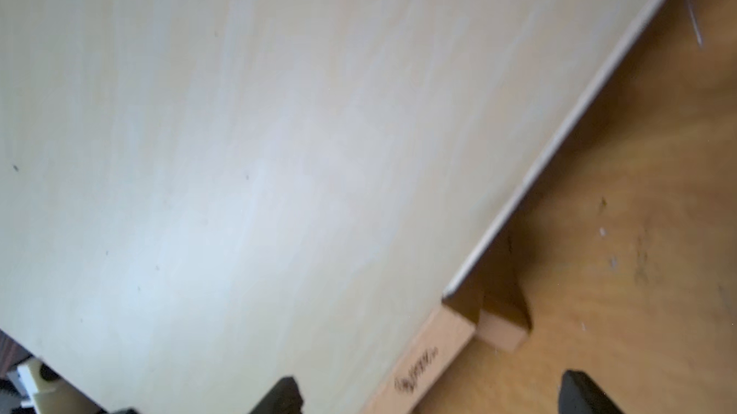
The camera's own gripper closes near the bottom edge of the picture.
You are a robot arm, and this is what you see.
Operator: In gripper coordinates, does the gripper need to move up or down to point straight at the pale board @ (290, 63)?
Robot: The gripper should go up.
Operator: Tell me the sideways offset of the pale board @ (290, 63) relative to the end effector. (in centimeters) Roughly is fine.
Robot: 6cm left, more or less.
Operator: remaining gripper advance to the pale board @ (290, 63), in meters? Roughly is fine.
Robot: Approx. 0.09m.
